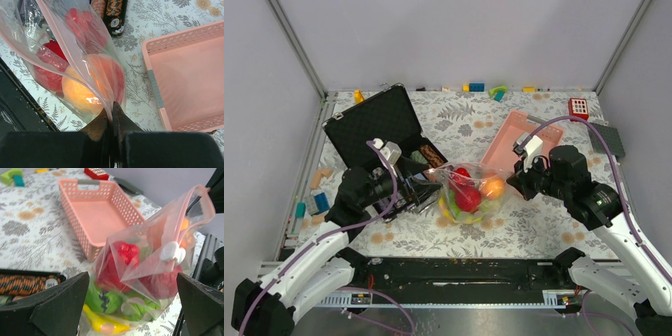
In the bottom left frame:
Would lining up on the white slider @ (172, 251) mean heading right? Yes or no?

yes

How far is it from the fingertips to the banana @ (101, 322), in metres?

0.144 m

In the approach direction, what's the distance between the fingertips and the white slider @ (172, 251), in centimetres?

0.7 cm

